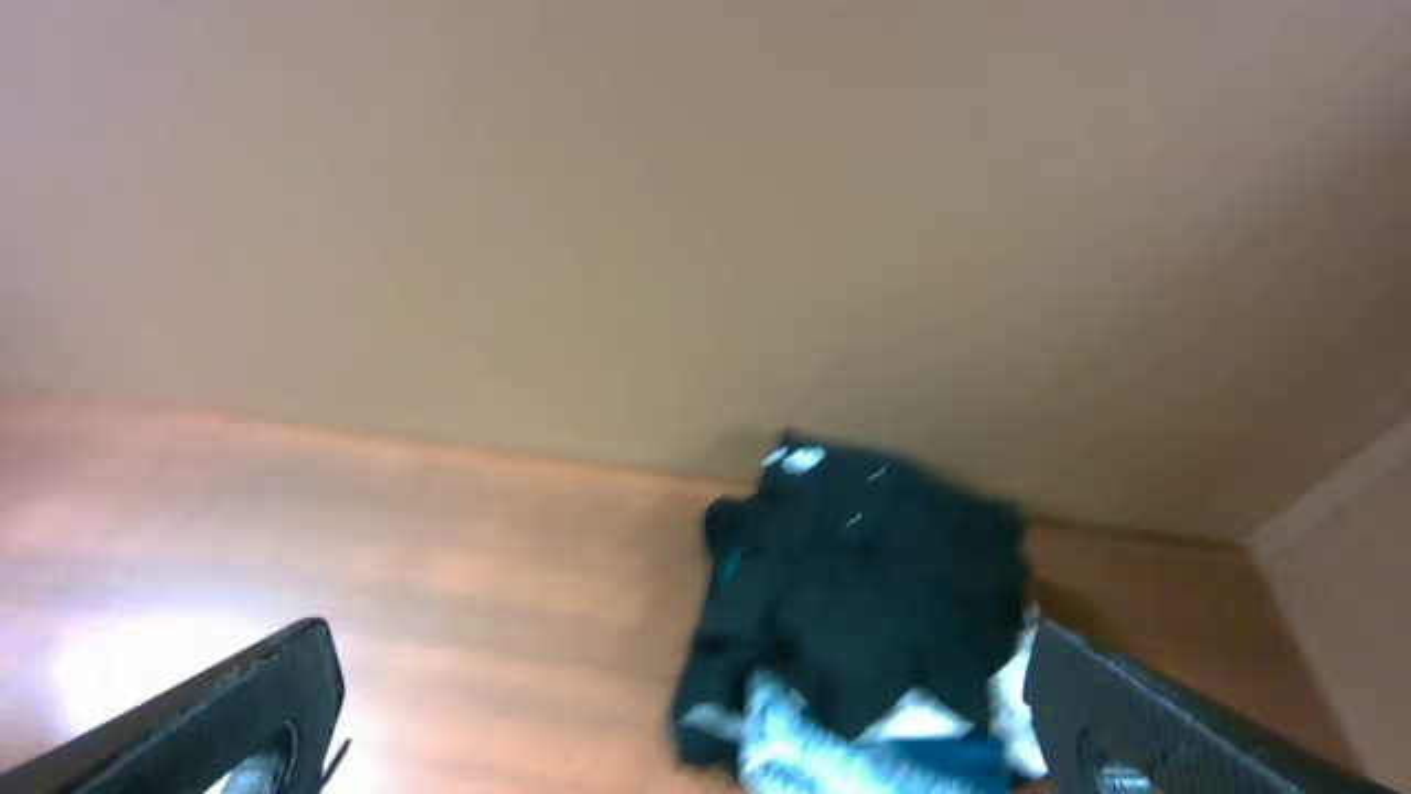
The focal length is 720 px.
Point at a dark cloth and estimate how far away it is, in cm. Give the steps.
Location: (865, 598)
Edge pixels: (708, 592), (1012, 646)
Apparent span = √((1012 − 708)² + (646 − 592)²) = 309 px
Real span ≈ 22.5 cm
Distance from the camera = focal length × real span ÷ apparent span = 720 × 22.5 ÷ 309 = 52.4 cm
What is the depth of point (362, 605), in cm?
66.3
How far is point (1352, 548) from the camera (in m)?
0.627
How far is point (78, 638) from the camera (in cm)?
62.5
